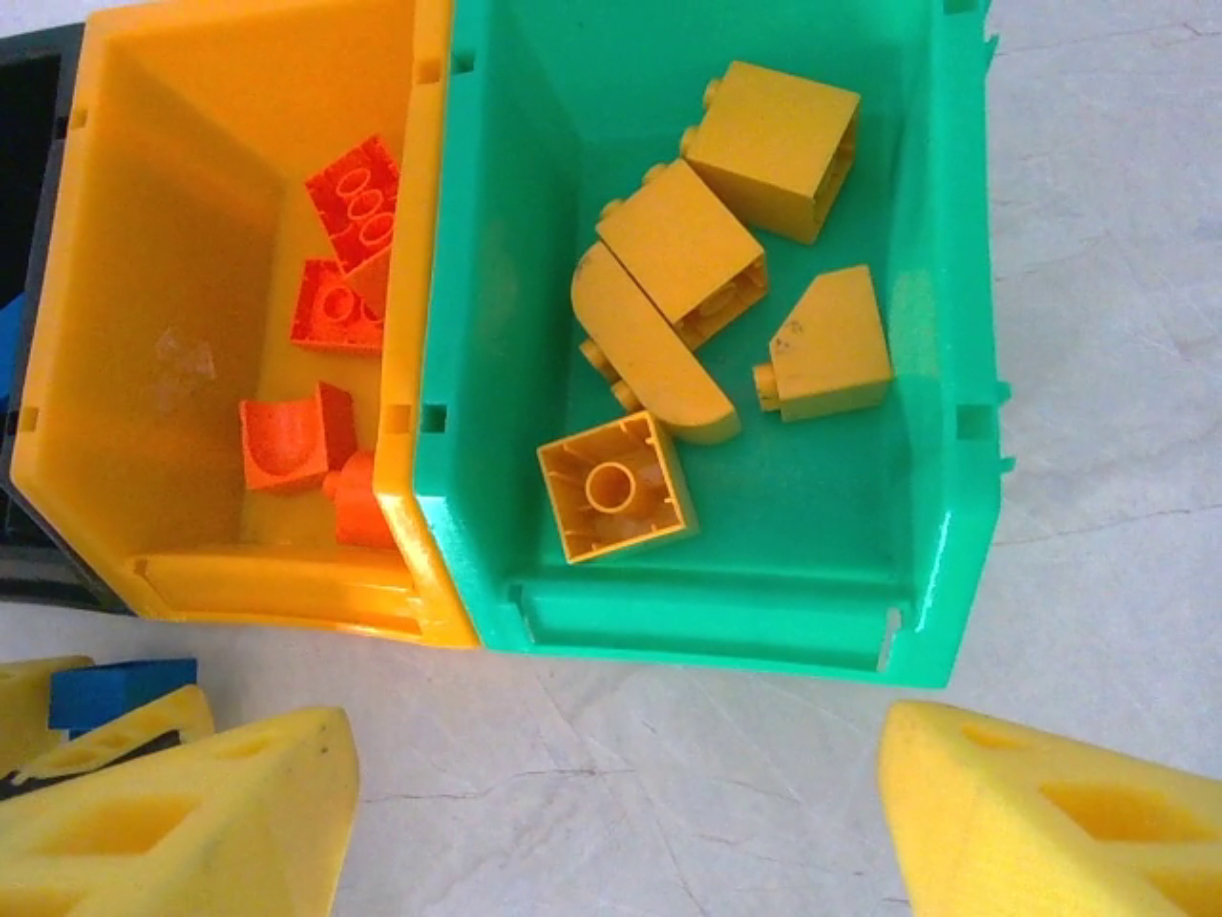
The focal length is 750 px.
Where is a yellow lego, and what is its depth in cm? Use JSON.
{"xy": [684, 249], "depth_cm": 20.6}
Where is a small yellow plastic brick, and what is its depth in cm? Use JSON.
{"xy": [829, 367], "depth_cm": 19.3}
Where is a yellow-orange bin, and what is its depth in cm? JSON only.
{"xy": [210, 106], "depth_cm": 23.9}
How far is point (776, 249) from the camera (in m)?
0.233
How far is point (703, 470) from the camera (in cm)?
22.9
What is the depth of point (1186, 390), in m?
0.200
